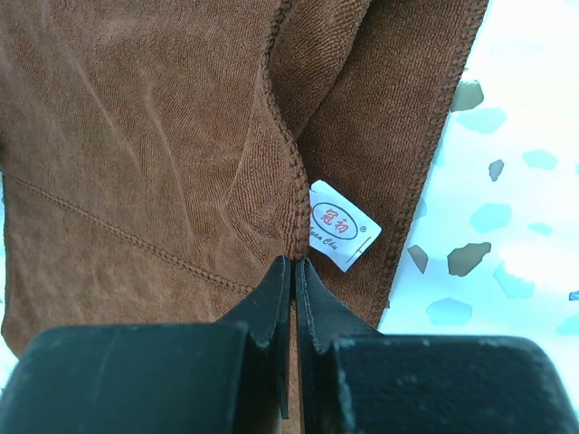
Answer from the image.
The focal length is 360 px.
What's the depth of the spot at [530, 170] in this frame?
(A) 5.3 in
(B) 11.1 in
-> (A) 5.3 in
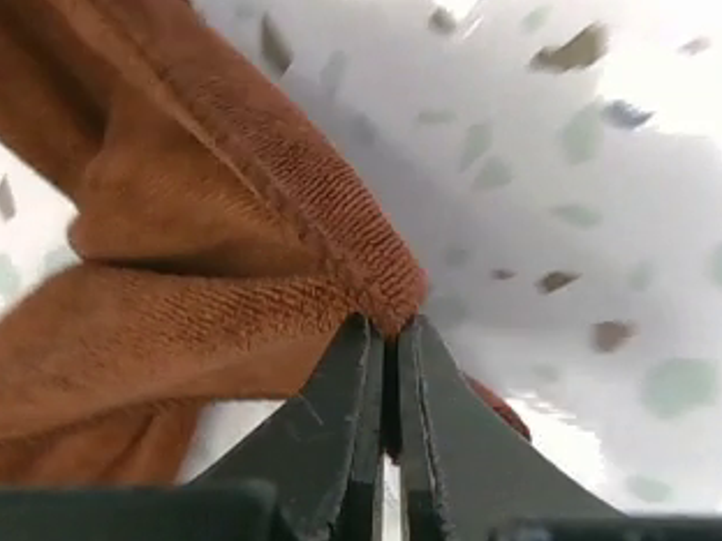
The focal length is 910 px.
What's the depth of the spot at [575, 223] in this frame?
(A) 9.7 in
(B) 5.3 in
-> (A) 9.7 in
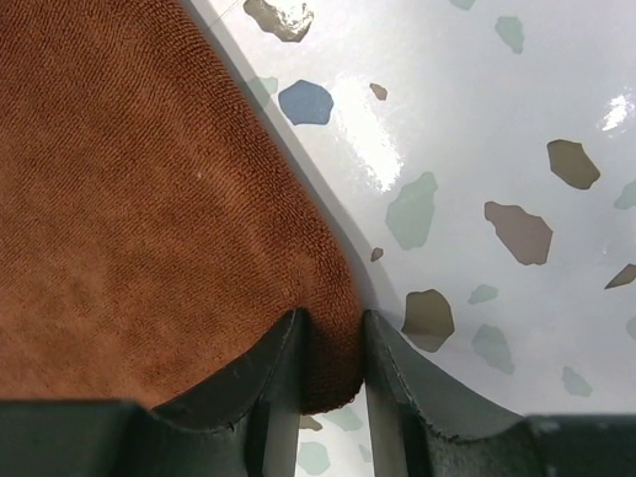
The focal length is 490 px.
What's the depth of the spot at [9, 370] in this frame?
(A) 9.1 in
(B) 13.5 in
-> (A) 9.1 in
